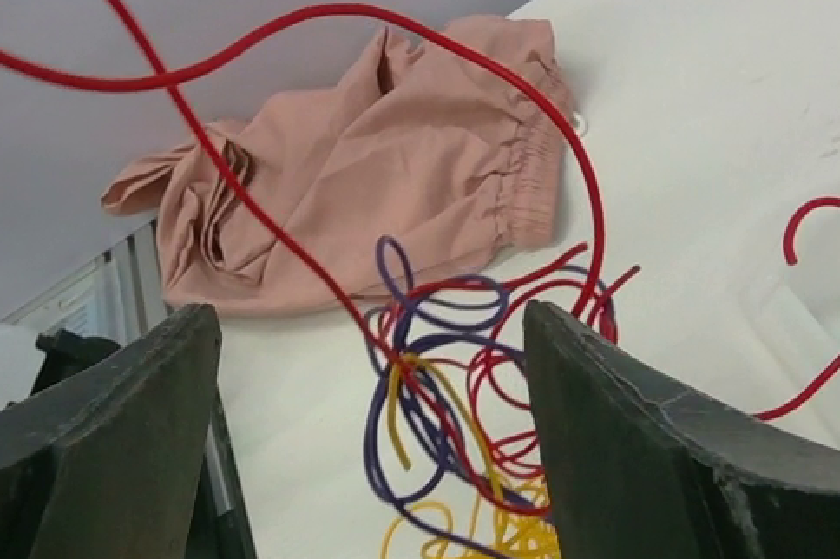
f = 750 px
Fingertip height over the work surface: 11.9 inches
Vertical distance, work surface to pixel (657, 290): 0.0 inches
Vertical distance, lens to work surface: 16.1 inches
